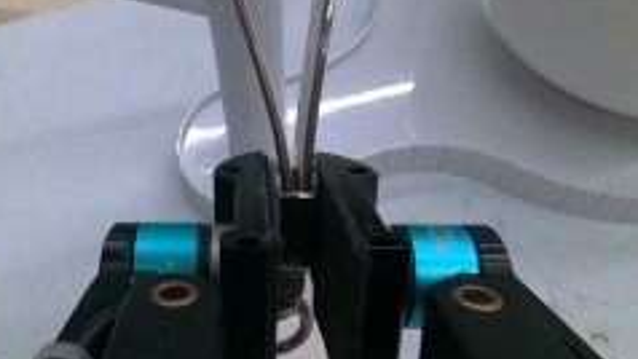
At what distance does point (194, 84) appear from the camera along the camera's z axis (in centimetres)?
23.6

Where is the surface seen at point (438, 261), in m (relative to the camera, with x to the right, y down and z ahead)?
(0.016, 0.012, 0.086)

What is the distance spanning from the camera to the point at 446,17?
24.4cm

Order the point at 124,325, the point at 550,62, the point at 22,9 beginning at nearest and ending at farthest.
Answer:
1. the point at 124,325
2. the point at 550,62
3. the point at 22,9

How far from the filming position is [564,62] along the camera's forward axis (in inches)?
7.35

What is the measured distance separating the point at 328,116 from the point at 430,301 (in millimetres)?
146

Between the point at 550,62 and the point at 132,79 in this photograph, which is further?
the point at 132,79

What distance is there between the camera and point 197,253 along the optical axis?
8.6 centimetres

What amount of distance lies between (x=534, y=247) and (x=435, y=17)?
0.326ft

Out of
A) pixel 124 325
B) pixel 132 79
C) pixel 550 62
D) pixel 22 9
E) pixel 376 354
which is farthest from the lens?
pixel 22 9

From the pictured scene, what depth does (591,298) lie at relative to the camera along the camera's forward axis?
198mm

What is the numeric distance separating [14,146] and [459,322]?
201 mm

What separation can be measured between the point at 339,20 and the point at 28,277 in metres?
0.160

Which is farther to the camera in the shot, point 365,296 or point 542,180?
point 542,180

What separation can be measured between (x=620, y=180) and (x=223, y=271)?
0.171 meters

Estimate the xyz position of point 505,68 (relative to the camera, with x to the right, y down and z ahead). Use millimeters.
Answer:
(68, -42, 230)

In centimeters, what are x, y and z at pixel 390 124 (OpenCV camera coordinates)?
(2.4, -2.0, 21.5)

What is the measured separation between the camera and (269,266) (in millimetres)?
80

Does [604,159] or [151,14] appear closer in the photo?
[604,159]

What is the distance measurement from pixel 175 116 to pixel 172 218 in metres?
0.047

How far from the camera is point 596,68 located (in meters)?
0.181

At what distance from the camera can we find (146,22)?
0.254 m

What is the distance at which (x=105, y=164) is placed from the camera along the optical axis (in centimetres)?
21.3
